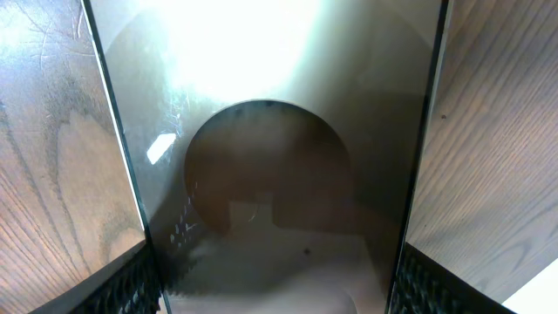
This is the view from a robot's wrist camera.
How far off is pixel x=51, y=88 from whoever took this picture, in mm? 158 mm
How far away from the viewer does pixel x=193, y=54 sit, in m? 0.071 m
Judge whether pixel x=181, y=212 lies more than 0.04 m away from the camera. yep
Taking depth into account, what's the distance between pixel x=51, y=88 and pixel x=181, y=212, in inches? 5.3 in
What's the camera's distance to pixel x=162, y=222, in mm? 87 mm
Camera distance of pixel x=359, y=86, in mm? 76 mm
